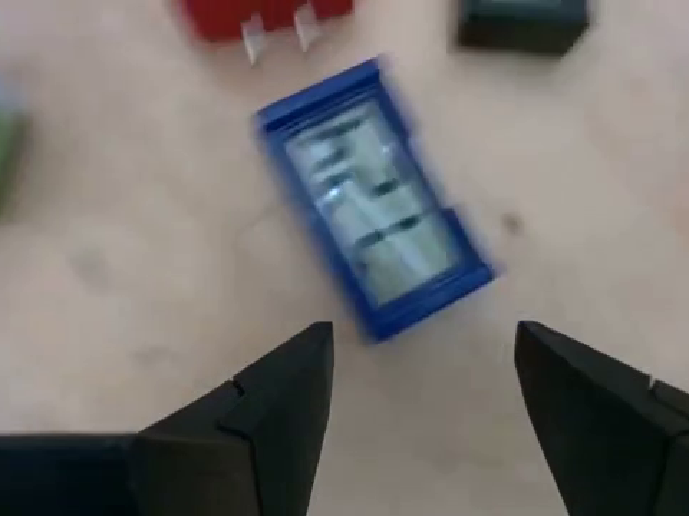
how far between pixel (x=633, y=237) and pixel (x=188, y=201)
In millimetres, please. 121 mm
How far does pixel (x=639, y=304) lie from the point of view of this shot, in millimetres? 119 mm
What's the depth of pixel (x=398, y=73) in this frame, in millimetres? 127 mm
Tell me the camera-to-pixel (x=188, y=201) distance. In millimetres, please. 126 mm
